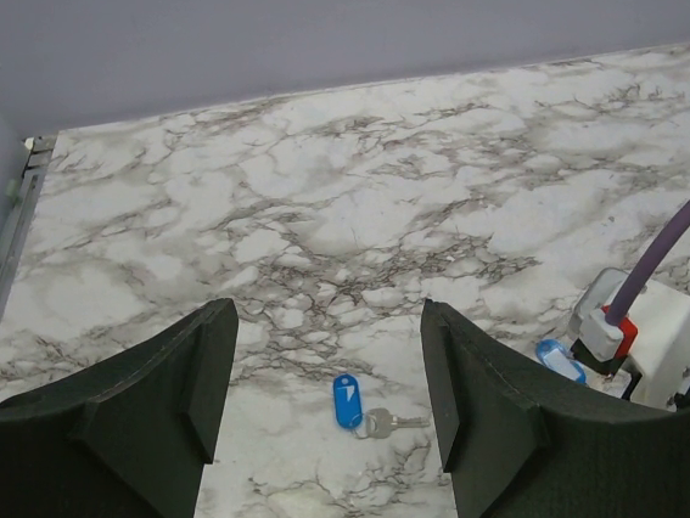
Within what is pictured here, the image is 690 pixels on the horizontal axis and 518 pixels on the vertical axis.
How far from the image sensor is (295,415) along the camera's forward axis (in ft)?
1.343

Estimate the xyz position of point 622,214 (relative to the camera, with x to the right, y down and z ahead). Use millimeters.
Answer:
(302, -48, 512)

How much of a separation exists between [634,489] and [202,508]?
1.287ft

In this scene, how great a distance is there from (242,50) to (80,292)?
1.175 feet

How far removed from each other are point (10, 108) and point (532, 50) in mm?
722

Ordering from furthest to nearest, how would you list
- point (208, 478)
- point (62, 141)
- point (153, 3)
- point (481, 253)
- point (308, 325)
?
1. point (62, 141)
2. point (153, 3)
3. point (481, 253)
4. point (308, 325)
5. point (208, 478)

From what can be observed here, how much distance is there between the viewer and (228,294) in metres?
0.482

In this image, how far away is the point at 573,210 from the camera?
518 mm

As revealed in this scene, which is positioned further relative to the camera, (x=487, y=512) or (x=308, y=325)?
(x=308, y=325)

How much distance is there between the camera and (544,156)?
0.569 metres

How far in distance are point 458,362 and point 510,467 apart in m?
0.035

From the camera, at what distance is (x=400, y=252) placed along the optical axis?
50.0cm

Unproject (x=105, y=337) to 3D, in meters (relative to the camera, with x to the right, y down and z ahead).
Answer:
(-0.232, 0.076, 0.462)

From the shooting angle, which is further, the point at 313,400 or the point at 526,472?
the point at 313,400

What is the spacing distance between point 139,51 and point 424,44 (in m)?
0.372

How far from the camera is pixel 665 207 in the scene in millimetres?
514

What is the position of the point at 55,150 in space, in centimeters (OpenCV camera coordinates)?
(-38.2, -14.3, 62.4)

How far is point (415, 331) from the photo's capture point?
447 millimetres

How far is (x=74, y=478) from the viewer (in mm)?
63

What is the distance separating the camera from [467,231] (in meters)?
0.510

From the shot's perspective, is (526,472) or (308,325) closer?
(526,472)

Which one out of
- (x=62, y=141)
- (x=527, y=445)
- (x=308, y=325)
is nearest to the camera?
(x=527, y=445)

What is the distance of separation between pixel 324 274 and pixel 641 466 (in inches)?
17.57
